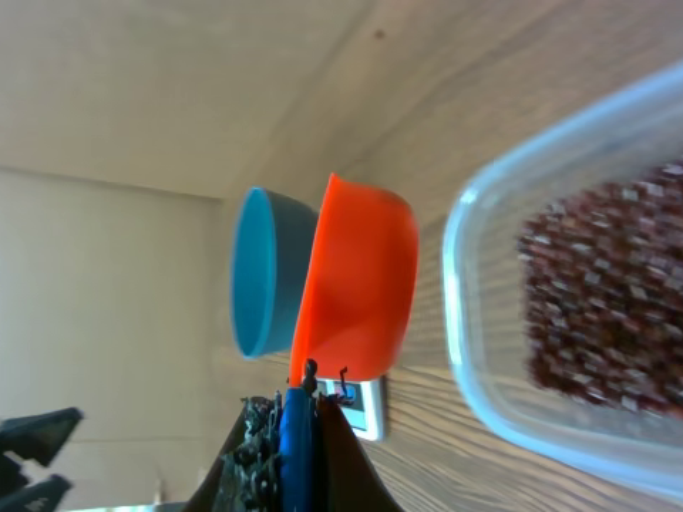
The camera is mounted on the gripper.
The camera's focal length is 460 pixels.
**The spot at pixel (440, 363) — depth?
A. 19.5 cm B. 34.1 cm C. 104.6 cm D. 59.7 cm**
B

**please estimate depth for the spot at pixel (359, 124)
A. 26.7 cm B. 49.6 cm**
B

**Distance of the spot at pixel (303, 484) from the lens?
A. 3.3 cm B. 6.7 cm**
B

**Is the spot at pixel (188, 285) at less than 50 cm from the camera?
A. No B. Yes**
A

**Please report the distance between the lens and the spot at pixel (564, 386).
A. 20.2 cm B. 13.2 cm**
A

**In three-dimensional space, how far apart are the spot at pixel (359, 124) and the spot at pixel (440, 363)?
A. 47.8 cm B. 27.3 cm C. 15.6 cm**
B

